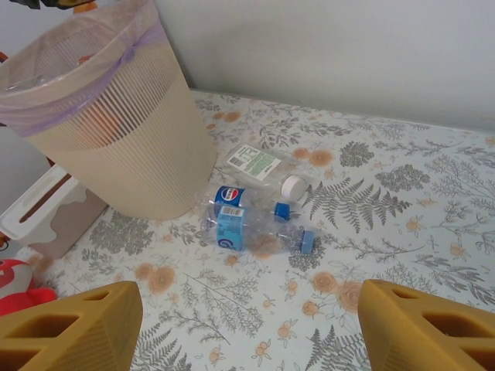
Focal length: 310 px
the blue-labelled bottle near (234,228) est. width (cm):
6.3
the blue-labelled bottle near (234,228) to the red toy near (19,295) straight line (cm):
37.9
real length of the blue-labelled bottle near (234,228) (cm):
16.5
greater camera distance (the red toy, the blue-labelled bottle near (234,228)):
red toy
